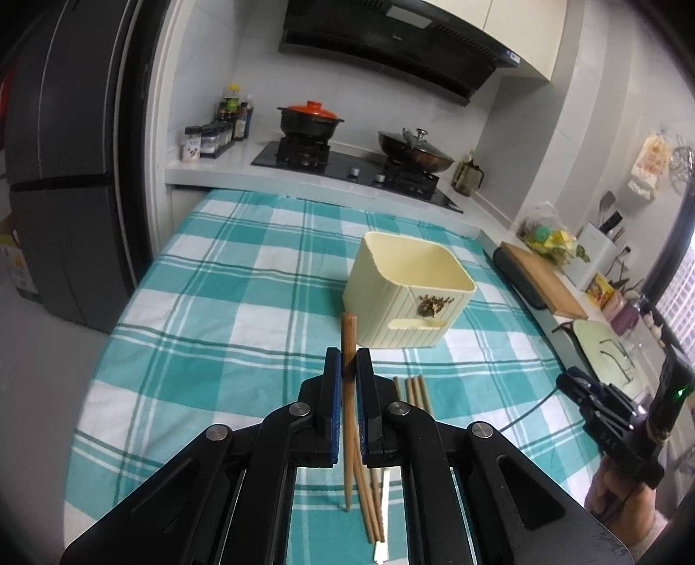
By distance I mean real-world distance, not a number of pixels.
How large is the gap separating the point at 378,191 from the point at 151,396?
2.541ft

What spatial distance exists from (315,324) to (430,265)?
0.224 m

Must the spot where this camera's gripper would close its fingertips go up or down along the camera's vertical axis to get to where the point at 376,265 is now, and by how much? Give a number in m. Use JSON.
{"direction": "up", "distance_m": 0.062}

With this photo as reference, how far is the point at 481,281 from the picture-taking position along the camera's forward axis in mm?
652

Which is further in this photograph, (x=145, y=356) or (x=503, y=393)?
(x=503, y=393)

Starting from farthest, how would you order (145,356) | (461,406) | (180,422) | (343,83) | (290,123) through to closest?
(343,83), (290,123), (461,406), (145,356), (180,422)

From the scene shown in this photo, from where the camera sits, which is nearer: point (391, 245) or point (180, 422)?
point (180, 422)

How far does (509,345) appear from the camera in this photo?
476 millimetres

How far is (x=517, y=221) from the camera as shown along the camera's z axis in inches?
36.24

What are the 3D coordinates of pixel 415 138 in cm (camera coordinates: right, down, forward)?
(27.3, -57.5, 89.8)

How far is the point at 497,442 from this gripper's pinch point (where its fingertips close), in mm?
88

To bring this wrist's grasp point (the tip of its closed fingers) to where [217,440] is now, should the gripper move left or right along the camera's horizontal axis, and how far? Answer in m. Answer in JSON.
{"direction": "left", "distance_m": 0.032}

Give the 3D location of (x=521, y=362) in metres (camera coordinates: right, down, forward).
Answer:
(0.358, 0.152, 0.445)

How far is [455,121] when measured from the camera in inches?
42.47

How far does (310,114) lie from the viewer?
75.1 cm

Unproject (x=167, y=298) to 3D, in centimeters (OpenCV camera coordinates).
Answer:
(-27.0, 1.6, 34.5)

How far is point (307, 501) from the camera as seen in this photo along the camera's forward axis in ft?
0.672

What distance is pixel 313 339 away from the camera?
375 mm

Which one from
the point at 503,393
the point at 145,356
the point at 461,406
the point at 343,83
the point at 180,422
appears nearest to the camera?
the point at 180,422

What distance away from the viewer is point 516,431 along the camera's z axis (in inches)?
12.52

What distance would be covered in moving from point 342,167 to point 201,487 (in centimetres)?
99.7

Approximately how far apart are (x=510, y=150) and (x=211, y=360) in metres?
1.315

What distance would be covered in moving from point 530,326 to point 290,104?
1241 millimetres

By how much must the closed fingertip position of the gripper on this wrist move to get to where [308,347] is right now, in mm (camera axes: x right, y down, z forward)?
(-51, 47, 232)

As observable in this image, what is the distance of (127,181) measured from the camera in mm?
522

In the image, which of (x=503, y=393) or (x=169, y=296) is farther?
(x=503, y=393)

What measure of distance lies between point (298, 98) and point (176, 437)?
49.61 inches
